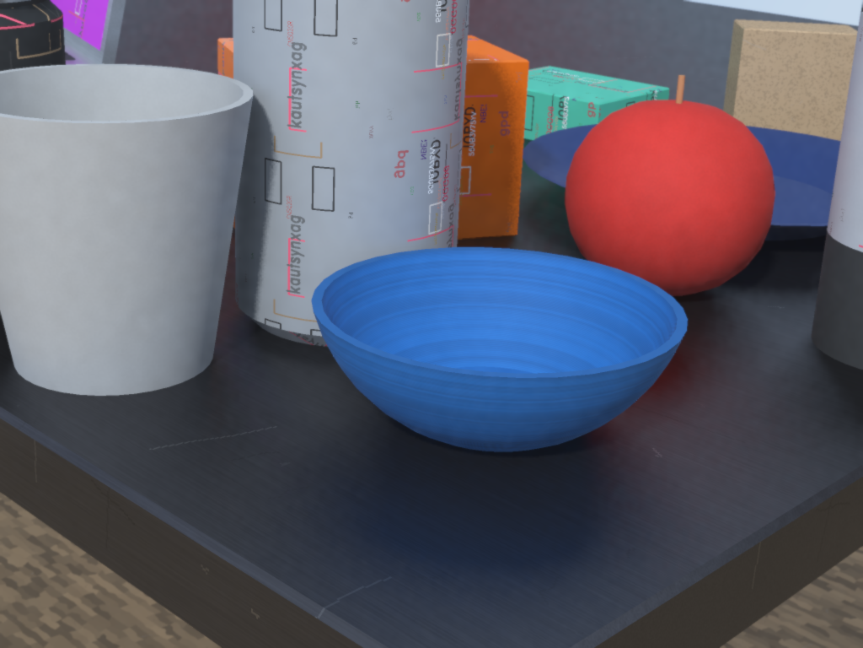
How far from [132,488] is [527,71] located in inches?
10.93

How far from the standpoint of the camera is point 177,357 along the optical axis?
41.4 cm

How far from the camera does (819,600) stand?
5.258ft

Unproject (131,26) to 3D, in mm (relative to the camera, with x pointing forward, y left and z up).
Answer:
(1075, 241, 238)

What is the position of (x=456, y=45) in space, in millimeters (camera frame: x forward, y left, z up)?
(432, -8, 90)

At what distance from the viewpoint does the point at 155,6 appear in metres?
1.187

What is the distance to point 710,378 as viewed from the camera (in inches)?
17.39

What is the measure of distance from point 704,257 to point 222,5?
0.824m

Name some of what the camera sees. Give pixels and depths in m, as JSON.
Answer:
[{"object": "bowl", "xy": [497, 334], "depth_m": 0.438}]

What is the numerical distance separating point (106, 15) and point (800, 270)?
1.610 feet

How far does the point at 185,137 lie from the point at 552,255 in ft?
0.423

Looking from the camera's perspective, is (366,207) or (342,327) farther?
(366,207)

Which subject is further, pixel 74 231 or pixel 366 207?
pixel 366 207

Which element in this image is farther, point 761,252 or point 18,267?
point 761,252

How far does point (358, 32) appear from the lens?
1.345 ft

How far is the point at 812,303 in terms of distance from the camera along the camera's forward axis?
0.516 m

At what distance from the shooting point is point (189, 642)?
146.7cm

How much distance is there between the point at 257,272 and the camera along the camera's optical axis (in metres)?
0.450
